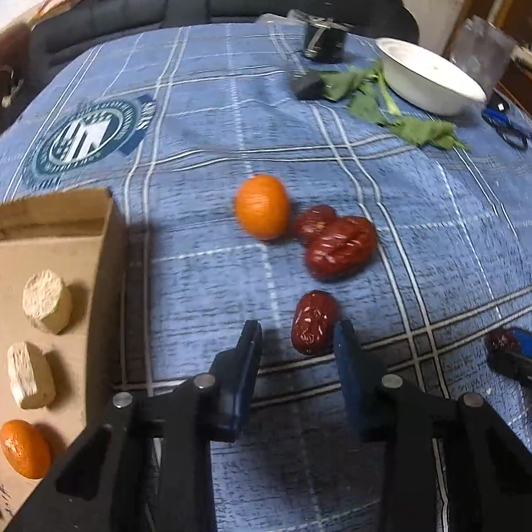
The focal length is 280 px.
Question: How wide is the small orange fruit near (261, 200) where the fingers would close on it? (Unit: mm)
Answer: 28

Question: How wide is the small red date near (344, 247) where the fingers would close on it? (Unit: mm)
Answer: 27

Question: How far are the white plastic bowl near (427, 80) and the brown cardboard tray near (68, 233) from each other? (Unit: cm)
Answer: 33.3

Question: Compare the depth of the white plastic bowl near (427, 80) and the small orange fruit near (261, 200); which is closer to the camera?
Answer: small orange fruit

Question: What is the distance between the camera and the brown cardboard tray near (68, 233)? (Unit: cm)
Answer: 13.3

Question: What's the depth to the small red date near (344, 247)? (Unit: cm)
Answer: 13.6

